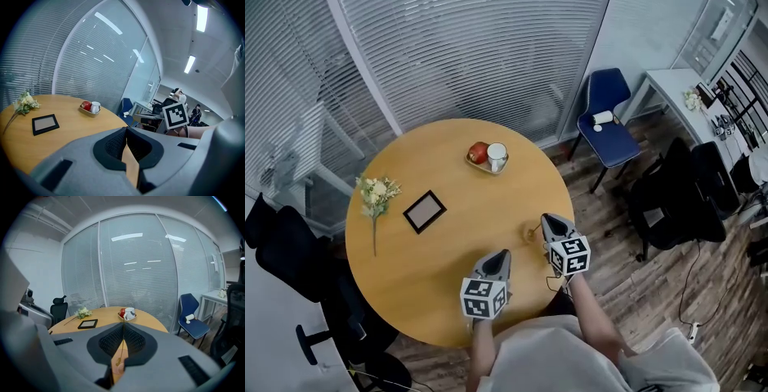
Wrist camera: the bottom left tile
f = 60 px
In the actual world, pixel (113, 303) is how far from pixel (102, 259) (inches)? 26.5 inches
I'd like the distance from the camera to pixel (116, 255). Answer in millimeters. 713 millimeters
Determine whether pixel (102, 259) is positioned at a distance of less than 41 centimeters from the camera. nope
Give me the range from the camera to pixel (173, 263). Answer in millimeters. 608 millimeters
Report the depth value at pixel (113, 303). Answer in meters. 0.838 meters
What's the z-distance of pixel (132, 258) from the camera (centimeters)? 69.3 centimeters
